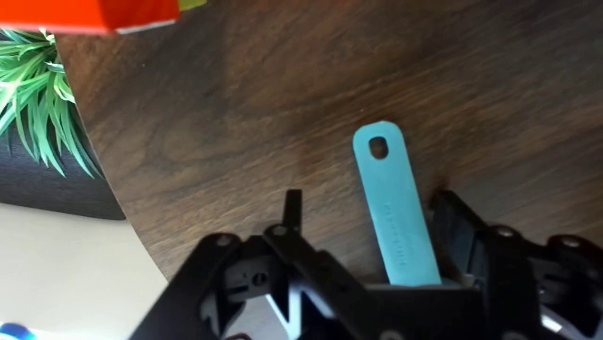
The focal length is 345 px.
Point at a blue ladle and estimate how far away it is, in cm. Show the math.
Pixel: (398, 208)
Endpoints: (370, 213), (419, 200)
Size in the image = sqrt((419 - 370)^2 + (213 - 200)^2) = 51 px
Actual size ≈ 2.3 cm
Depth = focal length * actual size / size in the image = 345 * 2.3 / 51 = 15.6 cm
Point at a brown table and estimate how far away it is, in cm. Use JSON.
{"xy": [226, 142], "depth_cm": 17.2}
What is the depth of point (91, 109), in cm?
17.5
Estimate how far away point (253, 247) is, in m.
0.12
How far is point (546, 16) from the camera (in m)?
0.13
